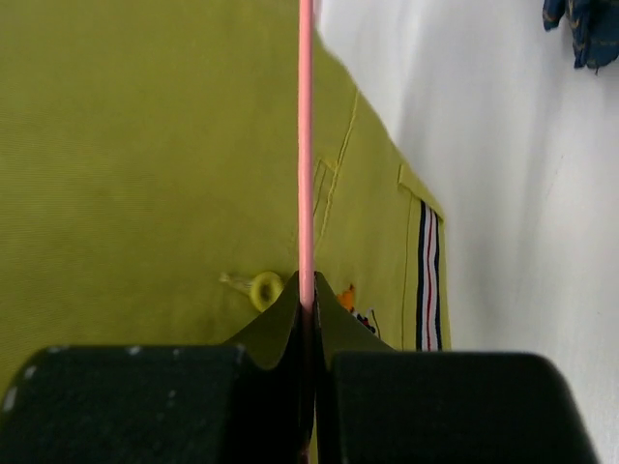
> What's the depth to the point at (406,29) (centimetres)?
35.7 cm
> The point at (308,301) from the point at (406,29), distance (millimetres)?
337 mm
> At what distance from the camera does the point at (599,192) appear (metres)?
0.236 m
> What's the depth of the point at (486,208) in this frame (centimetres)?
27.3 cm
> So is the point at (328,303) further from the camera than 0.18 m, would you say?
no
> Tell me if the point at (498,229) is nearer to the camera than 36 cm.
yes
